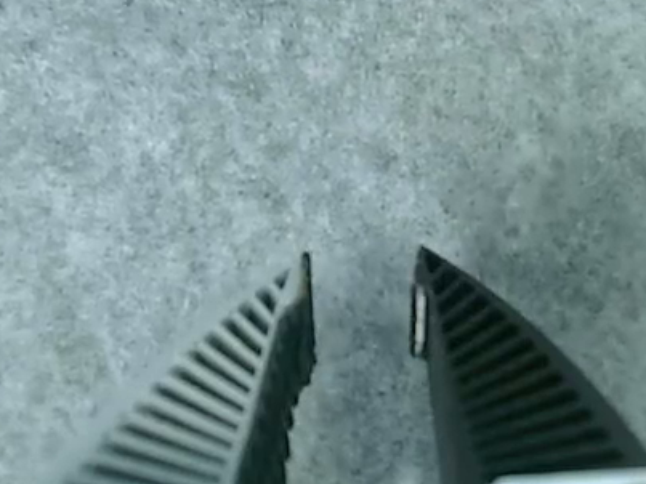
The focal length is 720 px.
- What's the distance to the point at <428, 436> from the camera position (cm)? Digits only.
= 15.6
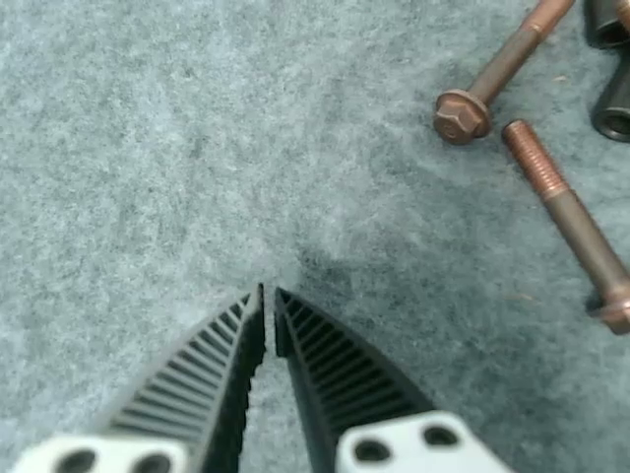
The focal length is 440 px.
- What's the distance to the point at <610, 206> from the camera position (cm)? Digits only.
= 13.9
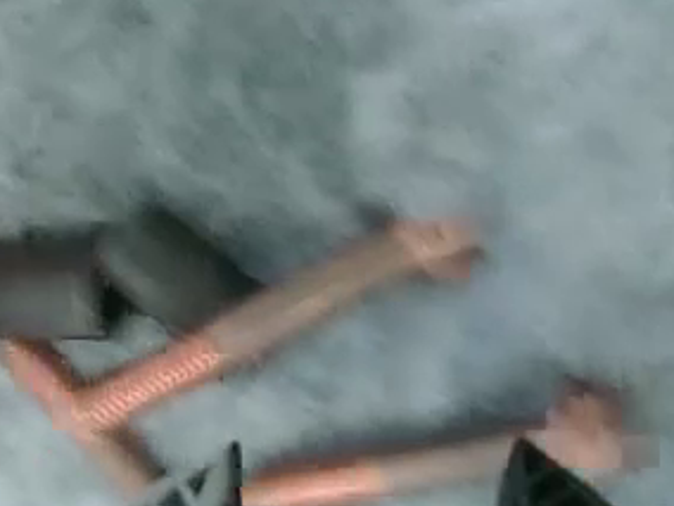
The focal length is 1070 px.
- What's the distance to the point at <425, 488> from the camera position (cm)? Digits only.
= 18.7
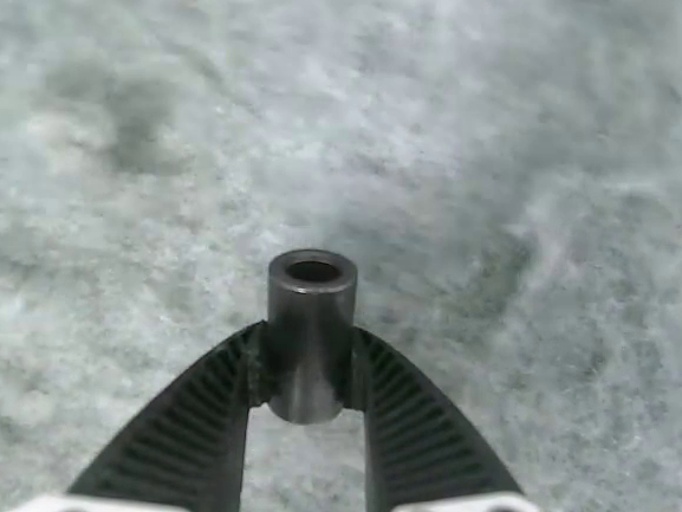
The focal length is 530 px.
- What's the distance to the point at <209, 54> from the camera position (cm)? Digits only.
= 13.0
